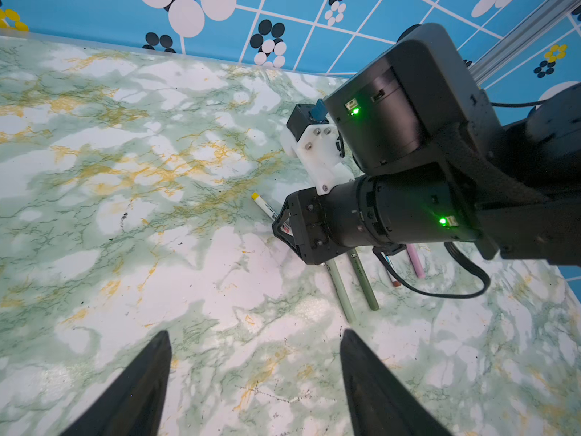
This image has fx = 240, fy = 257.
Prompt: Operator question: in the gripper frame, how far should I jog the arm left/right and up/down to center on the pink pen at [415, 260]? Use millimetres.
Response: right: 249, then down: 155

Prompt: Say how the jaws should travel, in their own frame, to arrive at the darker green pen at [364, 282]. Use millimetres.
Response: right: 150, then down: 150, then forward: 185

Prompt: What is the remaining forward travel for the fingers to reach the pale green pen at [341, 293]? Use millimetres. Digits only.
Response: 167

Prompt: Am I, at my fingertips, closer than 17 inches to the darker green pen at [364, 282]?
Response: Yes

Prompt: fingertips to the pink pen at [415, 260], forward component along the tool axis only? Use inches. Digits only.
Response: 9.2

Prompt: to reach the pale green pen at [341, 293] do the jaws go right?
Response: Yes

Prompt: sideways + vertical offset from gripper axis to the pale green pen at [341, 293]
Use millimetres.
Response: right: 113, then down: 148

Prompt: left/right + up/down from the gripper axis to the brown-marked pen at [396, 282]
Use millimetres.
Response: right: 204, then down: 164

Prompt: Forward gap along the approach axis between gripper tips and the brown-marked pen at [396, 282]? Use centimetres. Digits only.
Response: 19.9

